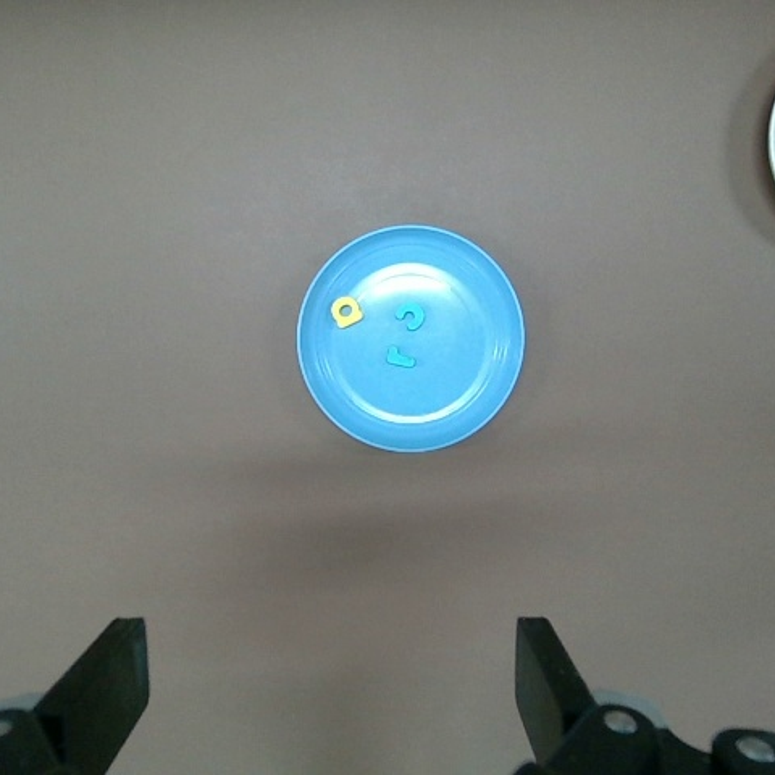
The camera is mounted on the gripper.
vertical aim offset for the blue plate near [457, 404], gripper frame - 18 mm up
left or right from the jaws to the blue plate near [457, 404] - Right
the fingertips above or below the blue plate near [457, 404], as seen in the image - Below
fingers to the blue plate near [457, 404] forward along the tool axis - 406 mm
